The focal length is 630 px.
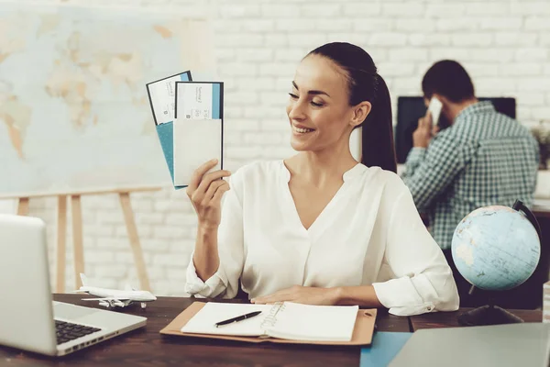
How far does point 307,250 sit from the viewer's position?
1.53 meters

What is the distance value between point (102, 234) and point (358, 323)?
2.69m

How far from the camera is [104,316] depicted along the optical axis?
1.20 metres

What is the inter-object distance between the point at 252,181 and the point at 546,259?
1.87 metres

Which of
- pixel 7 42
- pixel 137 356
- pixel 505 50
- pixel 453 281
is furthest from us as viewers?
pixel 505 50

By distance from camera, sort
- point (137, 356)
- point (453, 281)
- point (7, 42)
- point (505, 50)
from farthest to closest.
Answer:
point (505, 50), point (7, 42), point (453, 281), point (137, 356)

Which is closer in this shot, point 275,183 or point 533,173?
point 275,183

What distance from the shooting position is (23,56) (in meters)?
2.42

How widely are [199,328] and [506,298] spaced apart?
210 centimetres

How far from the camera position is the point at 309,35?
11.1 feet

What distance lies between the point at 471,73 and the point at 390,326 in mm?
2337

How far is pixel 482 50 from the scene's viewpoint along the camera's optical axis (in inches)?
127

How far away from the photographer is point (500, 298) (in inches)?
109

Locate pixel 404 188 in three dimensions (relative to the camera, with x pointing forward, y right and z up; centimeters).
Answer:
(156, 32, -1)

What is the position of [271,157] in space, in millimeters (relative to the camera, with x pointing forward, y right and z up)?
(3461, -18, 144)

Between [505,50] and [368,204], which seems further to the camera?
[505,50]

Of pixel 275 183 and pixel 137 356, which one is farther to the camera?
pixel 275 183

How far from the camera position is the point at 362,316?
3.99 ft

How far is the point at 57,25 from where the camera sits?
2.48 metres

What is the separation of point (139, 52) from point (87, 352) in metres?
1.80

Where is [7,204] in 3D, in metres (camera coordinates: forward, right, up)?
(3.47, -1.48, -0.11)

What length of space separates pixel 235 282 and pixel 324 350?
537 mm

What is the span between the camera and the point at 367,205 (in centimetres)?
156
